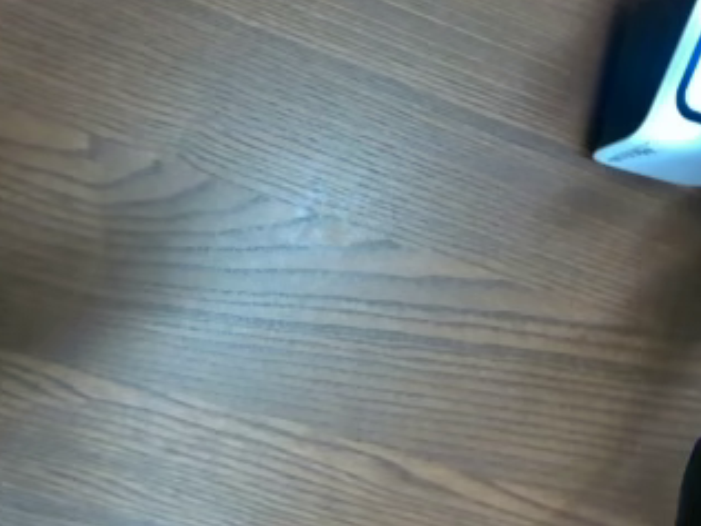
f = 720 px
Judging from the image, how far is the spot at (342,471) from the spot at (147,298)? (Unit: millimeters) Reply in plain English.
Answer: roughly 153 mm
Does the spot at (194,83) lie beyond 700 mm of the camera?
Answer: no
How far into the scene is the spot at (458,196), counting from the camera? (Unit: millimeters) Reply in plain English.
Answer: It's 441 mm away.
Find the distance between the spot at (433,211) and the camera. (Unit: millimeters) Reply in plain English.
Answer: Around 437 mm.
The spot at (433,211) is how far from the spot at (18,453)? (Unit: millimeters) Reply in plain English.
Answer: I get 268 mm.
